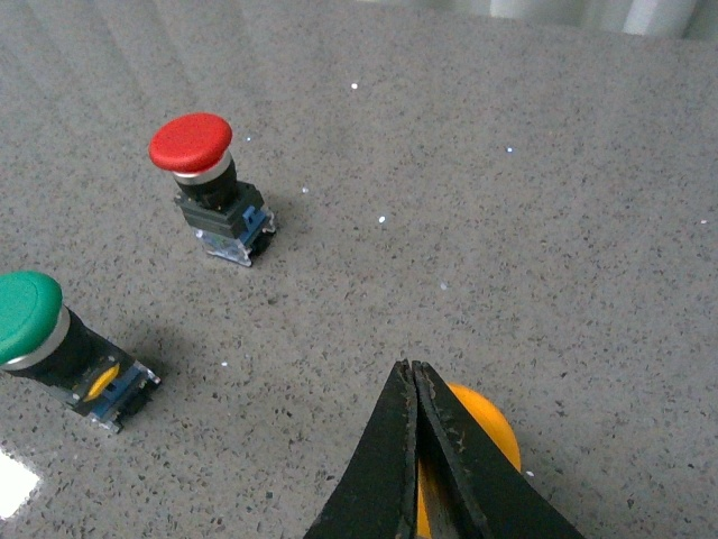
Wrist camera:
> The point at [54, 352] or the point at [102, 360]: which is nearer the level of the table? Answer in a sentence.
The one that's lower is the point at [102, 360].
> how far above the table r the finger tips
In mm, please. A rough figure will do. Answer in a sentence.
To bring its tips level with the table, the hand must descend 106 millimeters.
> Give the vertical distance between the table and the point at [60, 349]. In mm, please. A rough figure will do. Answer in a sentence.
Measured up from the table, the point at [60, 349] is at 63 millimeters.
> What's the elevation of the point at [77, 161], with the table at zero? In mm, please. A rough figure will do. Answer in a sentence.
The point at [77, 161] is 0 millimeters above the table.
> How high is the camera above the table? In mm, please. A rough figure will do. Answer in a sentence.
The lens's height over the table is 200 millimeters.
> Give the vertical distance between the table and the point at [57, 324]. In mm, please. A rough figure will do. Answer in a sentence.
The point at [57, 324] is 70 millimeters above the table.
